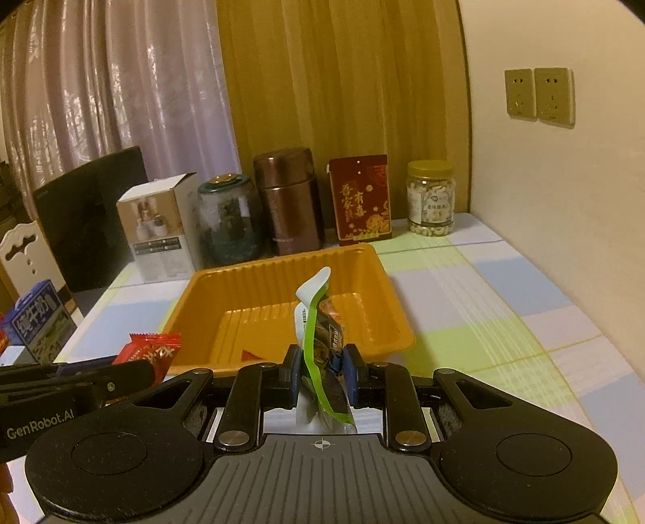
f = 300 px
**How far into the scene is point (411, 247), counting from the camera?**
0.544 m

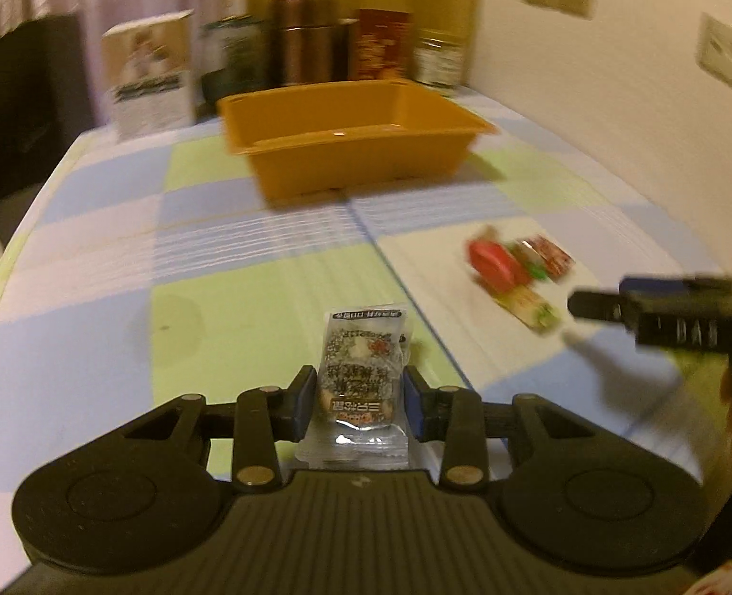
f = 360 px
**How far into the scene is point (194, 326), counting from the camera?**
0.213 m

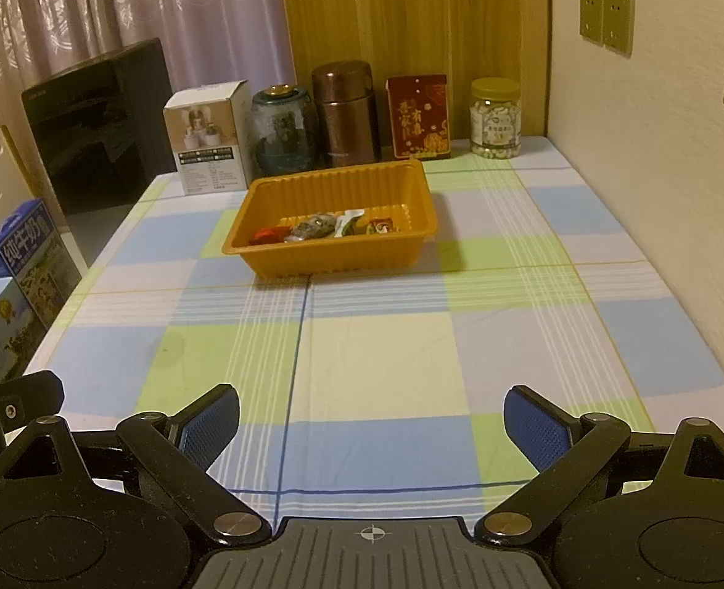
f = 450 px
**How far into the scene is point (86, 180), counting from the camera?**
1.024 m

